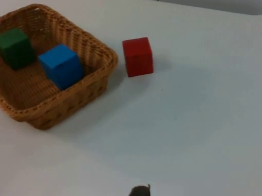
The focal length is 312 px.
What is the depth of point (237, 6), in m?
0.74
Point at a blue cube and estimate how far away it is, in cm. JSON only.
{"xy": [61, 65], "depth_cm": 52.3}
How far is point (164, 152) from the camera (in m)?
0.47
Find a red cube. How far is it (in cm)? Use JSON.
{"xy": [137, 55], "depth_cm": 55.3}
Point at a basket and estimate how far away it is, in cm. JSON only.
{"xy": [62, 111], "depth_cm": 50.2}
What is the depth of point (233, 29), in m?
0.67
